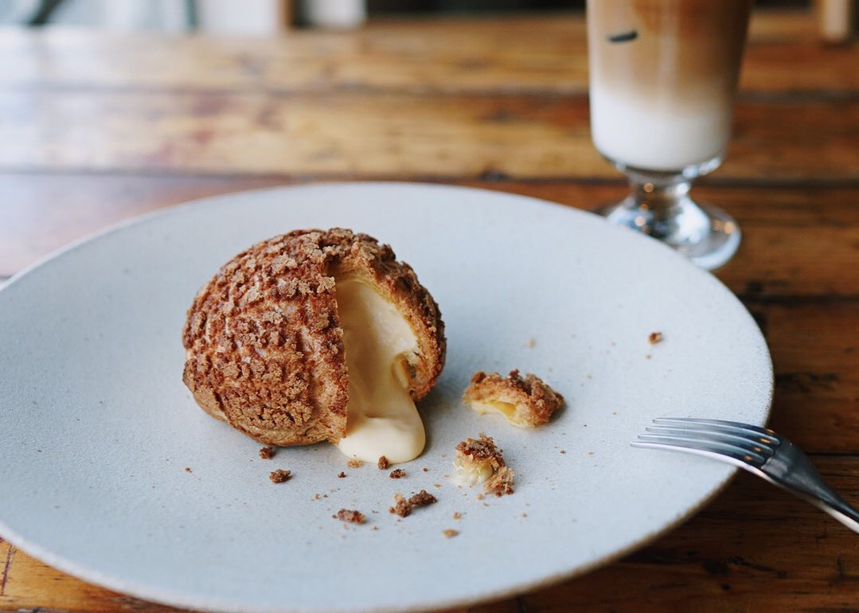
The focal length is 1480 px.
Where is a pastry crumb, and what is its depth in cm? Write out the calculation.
Position in the image: (513, 397)
Edges: (466, 388), (561, 406)
Size in the image = √((561 - 466)² + (406 - 388)²) = 97 px
Real size ≈ 3.1 cm
Depth = focal length · real size / size in the image = 1480 · 3.1 / 97 = 47.3 cm
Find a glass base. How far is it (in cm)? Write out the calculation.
Position in the image: (684, 231)
Edges: (596, 208), (739, 244)
Size in the image = √((739 - 596)² + (244 - 208)²) = 147 px
Real size ≈ 6.3 cm
Depth = focal length · real size / size in the image = 1480 · 6.3 / 147 = 63.4 cm
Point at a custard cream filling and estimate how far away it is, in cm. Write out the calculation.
Position in the image: (377, 376)
Edges: (363, 283), (392, 462)
Size in the image = √((392 - 363)² + (462 - 283)²) = 181 px
Real size ≈ 6.0 cm
Depth = focal length · real size / size in the image = 1480 · 6.0 / 181 = 49.1 cm
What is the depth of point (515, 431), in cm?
47.0
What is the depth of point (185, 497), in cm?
43.5
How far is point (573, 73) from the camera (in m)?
0.846
